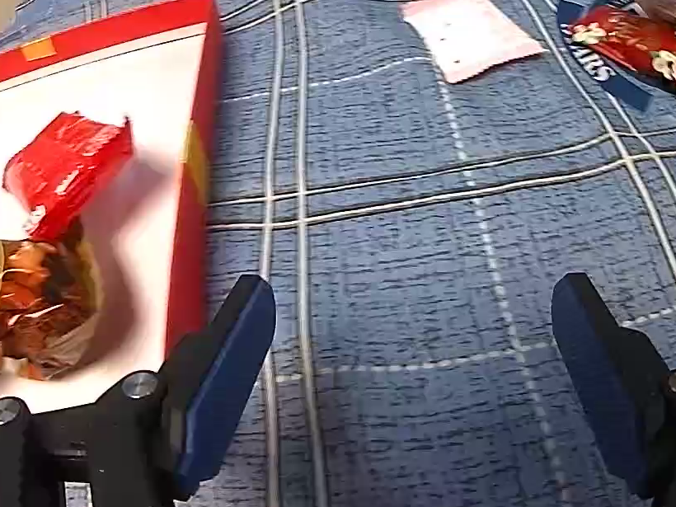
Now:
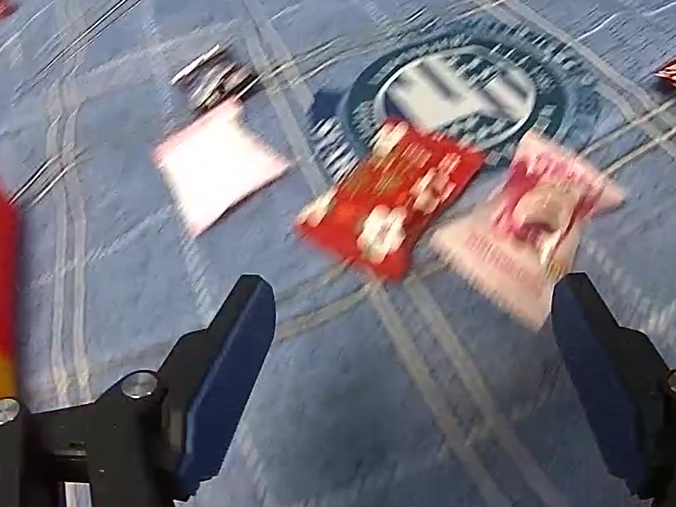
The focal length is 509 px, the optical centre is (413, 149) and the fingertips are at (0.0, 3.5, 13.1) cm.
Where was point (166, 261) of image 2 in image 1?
[412, 103]
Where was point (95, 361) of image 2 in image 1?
[316, 181]
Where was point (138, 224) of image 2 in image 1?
[379, 66]
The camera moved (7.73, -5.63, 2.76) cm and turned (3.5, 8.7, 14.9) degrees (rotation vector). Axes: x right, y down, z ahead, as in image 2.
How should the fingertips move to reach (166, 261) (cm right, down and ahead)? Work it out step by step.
Same point in image 1: (412, 103)
Lens distortion: too large to triangulate
Depth ≈ 21.9 cm
Right of the camera ≈ -11.8 cm
Down from the camera ≈ 5.4 cm
Offset = (right, down, depth) − fingertips = (-11.8, 5.4, 21.9) − (0.0, 3.5, 13.1) = (-11.8, 1.9, 8.8) cm
Between the fingers? no
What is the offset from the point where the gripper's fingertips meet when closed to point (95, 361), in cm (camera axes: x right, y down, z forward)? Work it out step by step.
Same point in image 1: (316, 181)
Lens distortion: too large to triangulate
Depth ≈ 18.3 cm
Right of the camera ≈ -14.4 cm
Down from the camera ≈ 9.6 cm
Offset = (right, down, depth) − fingertips = (-14.4, 9.6, 18.3) − (0.0, 3.5, 13.1) = (-14.4, 6.1, 5.2) cm
Between the fingers? no
